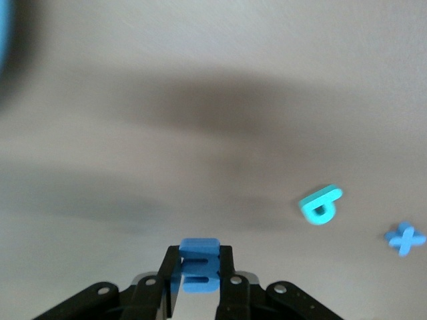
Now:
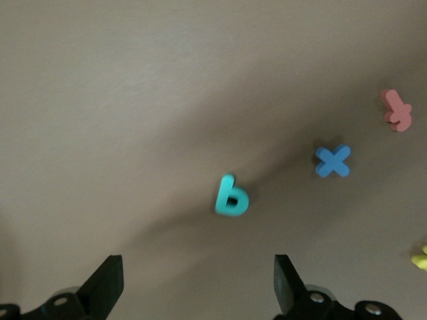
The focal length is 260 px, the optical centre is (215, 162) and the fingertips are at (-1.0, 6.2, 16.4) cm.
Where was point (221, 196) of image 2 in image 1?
[316, 201]
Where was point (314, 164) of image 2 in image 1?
[389, 230]
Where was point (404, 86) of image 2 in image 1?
out of view
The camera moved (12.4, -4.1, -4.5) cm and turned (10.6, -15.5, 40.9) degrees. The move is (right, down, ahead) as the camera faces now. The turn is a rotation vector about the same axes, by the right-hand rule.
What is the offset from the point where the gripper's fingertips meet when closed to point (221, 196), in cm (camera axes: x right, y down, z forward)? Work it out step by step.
In image 1: (316, 201)
Lens distortion: small
Corrected for the turn = (316, 201) rotated by (-10.6, 15.5, -40.9) degrees = (425, 139)
Disparity in x = 425 - 221 = 204 px
Pixels from centre = 425 - 215 = 210 px
Depth = (focal length · move right - pixels from centre · move ahead) / disparity = (260 · 12.4 - 210 · (-4.5)) / 204 = (3224 - (-945)) / 204 = 4169 / 204 = 20.4 cm
Right of the camera = (x - centre x) · depth / focal length = (221 - 215) · 20.4 / 260 = 0.5 cm
Down from the camera = (y - centre y) · depth / focal length = (196 - 162) · 20.4 / 260 = 2.7 cm
Offset = (right, down, depth) - fingertips = (0.5, 2.7, 20.4) - (-1.0, 6.2, 16.4) = (1.5, -3.5, 4.0) cm
If I closed now, would that point be between the fingertips? no
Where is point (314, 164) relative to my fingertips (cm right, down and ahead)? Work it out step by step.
In image 1: (389, 230)
Lens distortion: small
Corrected for the turn = (389, 230) rotated by (-10.6, 15.5, -40.9) degrees = (541, 101)
Disparity in x = 541 - 314 = 227 px
Pixels from centre = 541 - 215 = 326 px
Depth = (focal length · move right - pixels from centre · move ahead) / disparity = (260 · 12.4 - 326 · (-4.5)) / 227 = (3224 - (-1467)) / 227 = 4691 / 227 = 20.7 cm
Right of the camera = (x - centre x) · depth / focal length = (314 - 215) · 20.7 / 260 = 7.9 cm
Down from the camera = (y - centre y) · depth / focal length = (164 - 162) · 20.7 / 260 = 0.2 cm
Offset = (right, down, depth) - fingertips = (7.9, 0.2, 20.7) - (-1.0, 6.2, 16.4) = (8.9, -6.0, 4.3) cm
If I closed now, would that point be between the fingertips? no
